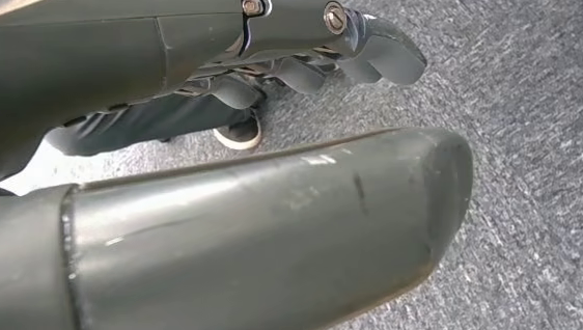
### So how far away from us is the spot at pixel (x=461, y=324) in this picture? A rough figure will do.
approx. 61 cm

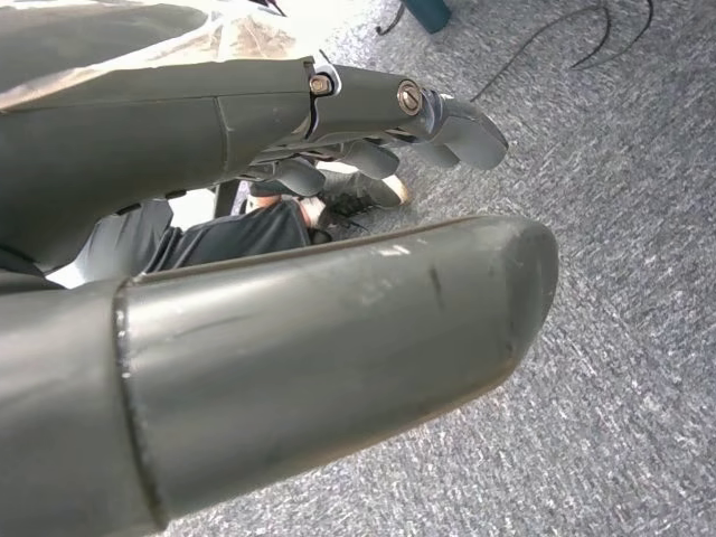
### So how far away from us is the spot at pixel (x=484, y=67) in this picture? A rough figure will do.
approx. 99 cm

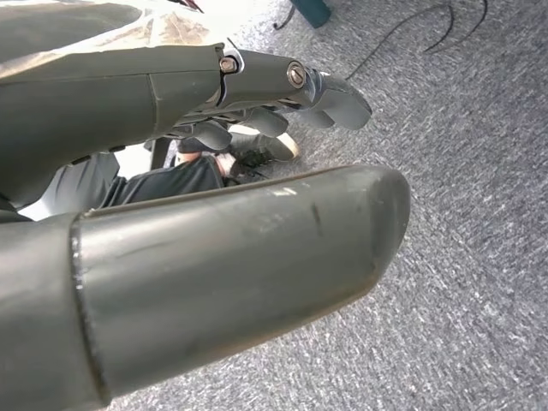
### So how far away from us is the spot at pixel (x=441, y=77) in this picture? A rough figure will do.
approx. 80 cm

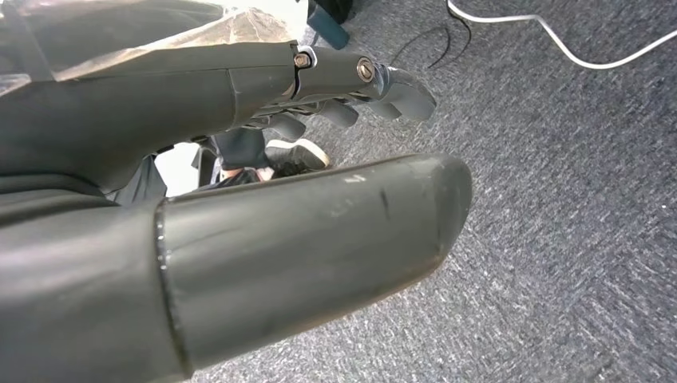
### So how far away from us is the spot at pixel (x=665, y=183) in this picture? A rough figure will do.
approx. 54 cm

